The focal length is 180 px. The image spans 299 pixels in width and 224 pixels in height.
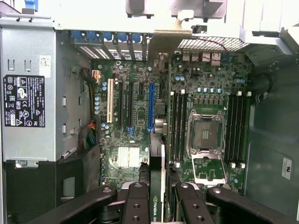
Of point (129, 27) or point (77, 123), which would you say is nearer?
point (129, 27)

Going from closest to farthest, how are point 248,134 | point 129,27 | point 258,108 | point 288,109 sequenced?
point 129,27 → point 288,109 → point 258,108 → point 248,134

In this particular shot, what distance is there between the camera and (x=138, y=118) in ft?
1.239

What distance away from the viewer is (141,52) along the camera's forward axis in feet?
0.990

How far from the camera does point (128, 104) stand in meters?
0.374

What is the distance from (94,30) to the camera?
222 mm

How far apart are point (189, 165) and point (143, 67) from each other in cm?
22.4

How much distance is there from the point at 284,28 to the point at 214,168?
276 mm

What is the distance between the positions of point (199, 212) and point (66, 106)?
236 mm

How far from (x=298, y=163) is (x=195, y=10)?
0.332 meters

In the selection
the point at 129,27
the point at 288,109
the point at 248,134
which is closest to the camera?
the point at 129,27

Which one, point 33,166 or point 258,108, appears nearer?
point 33,166

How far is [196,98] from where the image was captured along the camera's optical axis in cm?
37.7

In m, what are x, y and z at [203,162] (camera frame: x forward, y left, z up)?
(0.387, -0.115, -0.102)

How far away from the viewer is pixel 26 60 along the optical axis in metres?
0.222

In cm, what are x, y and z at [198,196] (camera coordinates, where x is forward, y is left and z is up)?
(10.0, -2.7, -4.5)

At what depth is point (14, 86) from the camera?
0.735 feet

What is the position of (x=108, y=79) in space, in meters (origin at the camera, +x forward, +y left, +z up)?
(0.355, 0.079, 0.067)

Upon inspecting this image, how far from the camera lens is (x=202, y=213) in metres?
0.077

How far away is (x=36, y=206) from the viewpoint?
0.235 m

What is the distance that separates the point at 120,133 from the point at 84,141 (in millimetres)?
85

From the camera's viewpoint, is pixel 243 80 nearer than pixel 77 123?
No
